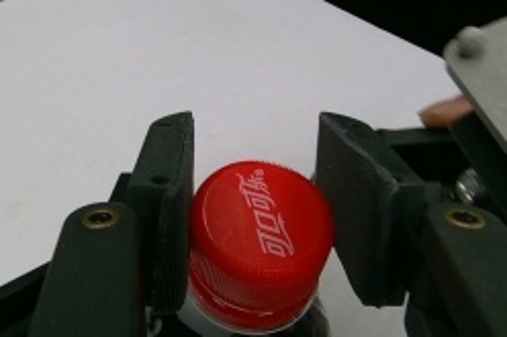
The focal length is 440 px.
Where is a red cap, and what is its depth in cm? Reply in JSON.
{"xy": [262, 221], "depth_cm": 9.1}
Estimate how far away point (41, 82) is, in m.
0.375
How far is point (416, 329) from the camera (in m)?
0.075
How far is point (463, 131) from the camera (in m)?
0.106
